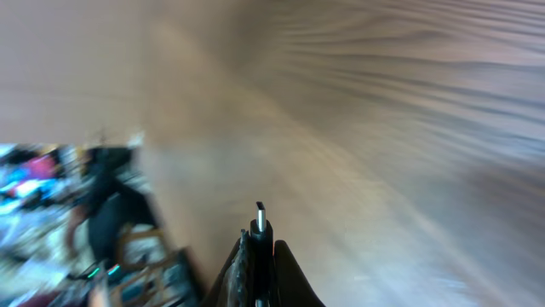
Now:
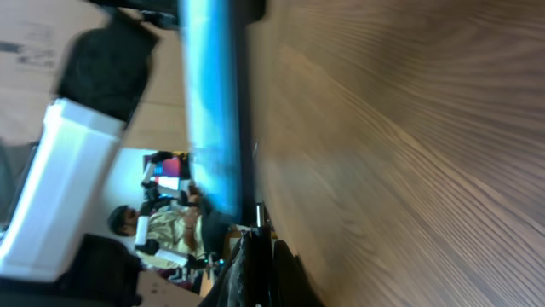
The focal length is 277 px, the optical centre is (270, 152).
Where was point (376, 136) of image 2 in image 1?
[246, 110]
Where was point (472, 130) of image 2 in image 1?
[321, 96]
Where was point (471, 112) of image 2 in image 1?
[320, 78]
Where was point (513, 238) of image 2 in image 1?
[356, 193]
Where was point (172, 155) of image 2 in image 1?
[40, 154]
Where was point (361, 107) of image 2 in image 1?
[231, 81]
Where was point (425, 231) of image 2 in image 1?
[291, 200]
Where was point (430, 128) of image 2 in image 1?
[289, 97]
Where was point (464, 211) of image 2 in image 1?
[320, 174]
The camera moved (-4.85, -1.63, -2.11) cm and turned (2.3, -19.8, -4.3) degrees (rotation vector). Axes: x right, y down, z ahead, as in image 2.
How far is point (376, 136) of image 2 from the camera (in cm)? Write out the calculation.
Match in image 1: (246, 110)
Lens distortion: small
Without the rotation = (246, 110) rotated by (-2.3, 19.8, 4.3) degrees = (346, 122)
Parallax in x = 346 − 376 = -30 px
Pixels from centre = 346 − 270 = 76 px
Depth = (focal length × move right − pixels from centre × move ahead) / parallax = (277 × (-4.85) − 76 × (-2.11)) / (-30) = (-1343.45 − (-160.36)) / (-30) = -1183.09 / (-30) = 39.4 cm
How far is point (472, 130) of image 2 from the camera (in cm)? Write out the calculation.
Match in image 1: (321, 96)
Lens distortion: small
Without the rotation = (321, 96) rotated by (-2.3, 19.8, 4.3) degrees = (435, 109)
Parallax in x = 435 − 472 = -37 px
Pixels from centre = 435 − 270 = 165 px
Depth = (focal length × move right − pixels from centre × move ahead) / parallax = (277 × (-4.85) − 165 × (-2.11)) / (-37) = (-1343.45 − (-348.15)) / (-37) = -995.3 / (-37) = 26.9 cm
